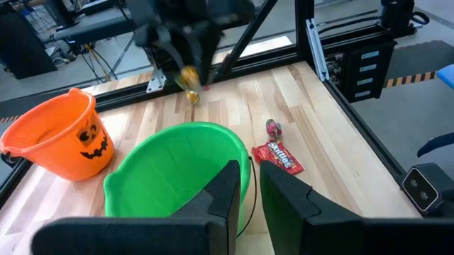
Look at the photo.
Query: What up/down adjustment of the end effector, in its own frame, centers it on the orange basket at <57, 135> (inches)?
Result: Down 3.1 inches
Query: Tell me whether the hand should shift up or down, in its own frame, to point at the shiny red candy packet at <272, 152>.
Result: Down
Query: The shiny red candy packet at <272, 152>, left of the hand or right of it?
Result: Right
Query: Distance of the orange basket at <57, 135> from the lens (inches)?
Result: 14.5 inches
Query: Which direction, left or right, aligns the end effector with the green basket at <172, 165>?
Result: Left
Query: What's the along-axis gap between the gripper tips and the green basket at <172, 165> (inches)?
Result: 8.1 inches
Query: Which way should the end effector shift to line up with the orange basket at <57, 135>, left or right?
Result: Left
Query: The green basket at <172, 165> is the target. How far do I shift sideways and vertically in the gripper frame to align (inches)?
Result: Left 3.7 inches; down 4.4 inches
